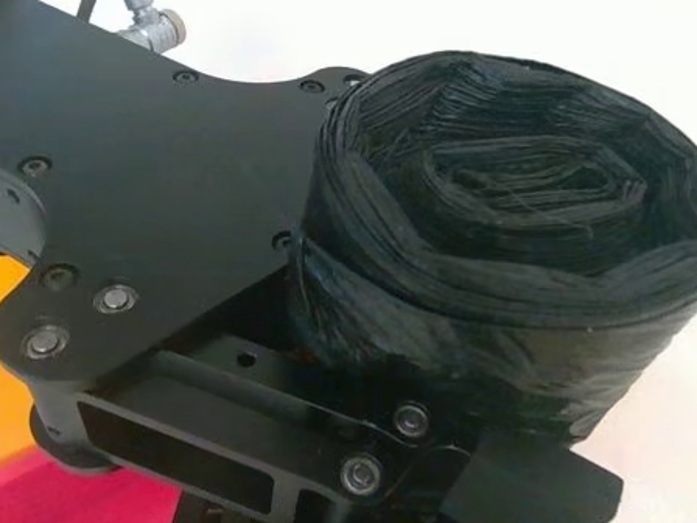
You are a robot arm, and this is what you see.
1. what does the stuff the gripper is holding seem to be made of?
thin black plastic
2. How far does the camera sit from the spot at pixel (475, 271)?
It's roughly 81 millimeters from the lens.
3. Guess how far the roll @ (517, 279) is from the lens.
80 millimeters from the camera.
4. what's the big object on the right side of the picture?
a roll of black bags
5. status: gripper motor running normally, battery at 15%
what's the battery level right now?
the battery is at 15%.
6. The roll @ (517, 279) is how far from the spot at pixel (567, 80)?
Just about 42 millimeters.
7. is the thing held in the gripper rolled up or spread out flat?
it's rolled up.
